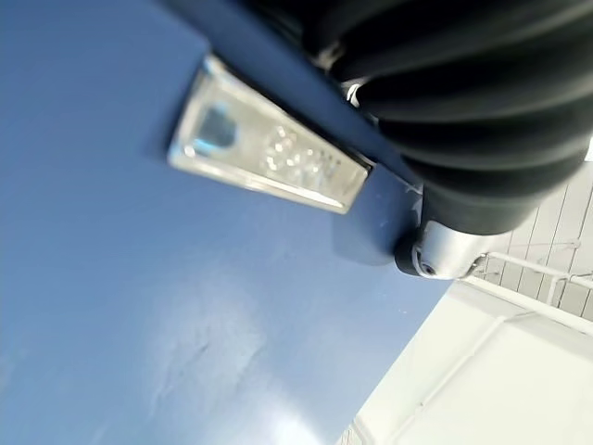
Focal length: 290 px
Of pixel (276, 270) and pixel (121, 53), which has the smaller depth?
pixel (121, 53)

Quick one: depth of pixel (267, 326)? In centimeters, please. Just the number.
8.3

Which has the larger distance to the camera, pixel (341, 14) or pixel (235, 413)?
pixel (235, 413)

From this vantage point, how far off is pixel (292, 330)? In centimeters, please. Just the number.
9.5

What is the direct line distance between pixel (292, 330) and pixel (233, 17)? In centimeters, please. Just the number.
8.2

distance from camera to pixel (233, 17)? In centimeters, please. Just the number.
3.9

